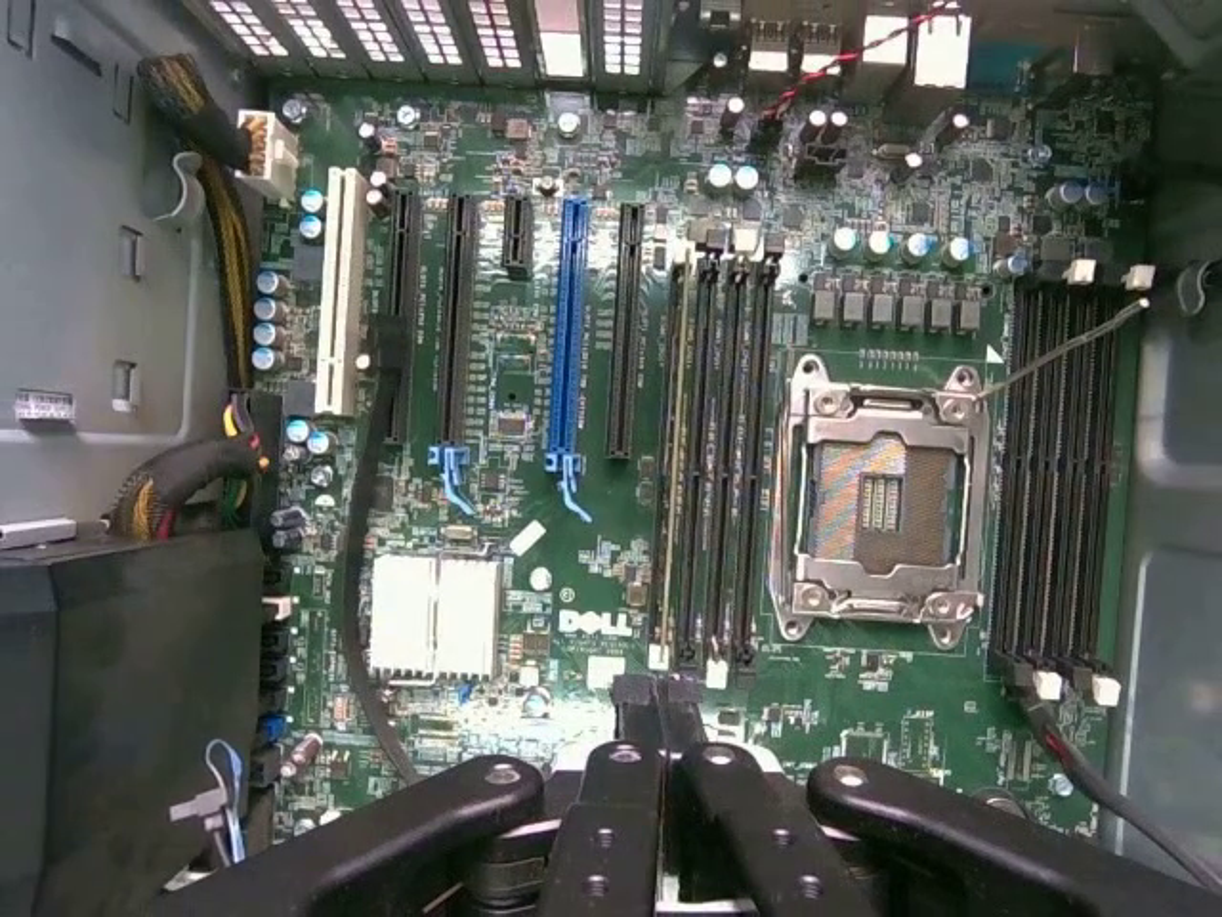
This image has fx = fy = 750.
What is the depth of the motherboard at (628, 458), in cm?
27.1
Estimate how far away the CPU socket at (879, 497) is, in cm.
26.9
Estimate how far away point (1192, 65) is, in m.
0.22
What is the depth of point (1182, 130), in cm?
25.9
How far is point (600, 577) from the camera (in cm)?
27.5
